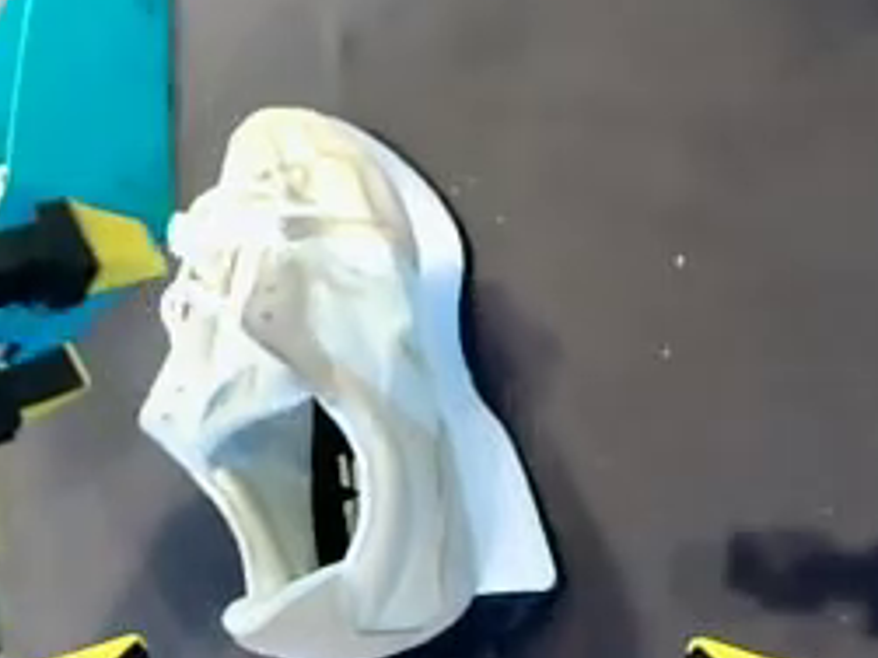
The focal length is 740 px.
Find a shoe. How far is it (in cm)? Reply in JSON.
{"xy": [341, 418], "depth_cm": 25.5}
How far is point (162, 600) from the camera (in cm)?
50.0
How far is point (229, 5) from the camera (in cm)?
51.6
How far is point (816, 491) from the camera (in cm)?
22.0
